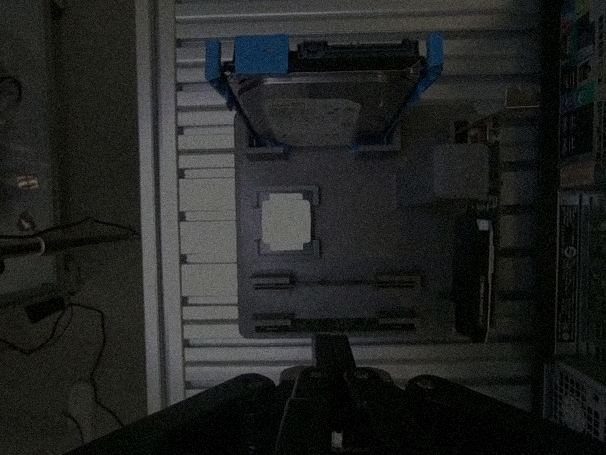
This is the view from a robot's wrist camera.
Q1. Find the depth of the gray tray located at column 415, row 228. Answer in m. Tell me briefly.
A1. 0.333m, roughly.

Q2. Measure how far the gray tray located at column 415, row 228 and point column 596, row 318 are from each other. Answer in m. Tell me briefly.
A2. Estimated: 0.160m.

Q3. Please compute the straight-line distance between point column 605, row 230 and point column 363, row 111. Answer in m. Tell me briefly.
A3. About 0.224m apart.

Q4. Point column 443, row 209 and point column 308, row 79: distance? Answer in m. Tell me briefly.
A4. Roughly 0.196m.

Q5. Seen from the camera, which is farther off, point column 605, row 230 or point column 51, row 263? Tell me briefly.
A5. That would be point column 51, row 263.

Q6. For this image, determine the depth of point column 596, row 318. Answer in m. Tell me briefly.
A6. Depth: 0.301m.

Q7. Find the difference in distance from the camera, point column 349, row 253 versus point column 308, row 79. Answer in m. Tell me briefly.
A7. Point column 349, row 253 is farther by 0.145m.

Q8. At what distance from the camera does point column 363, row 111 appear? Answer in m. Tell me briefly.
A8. About 0.237m from the camera.

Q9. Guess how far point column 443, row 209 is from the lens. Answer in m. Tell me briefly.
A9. Close to 0.331m.

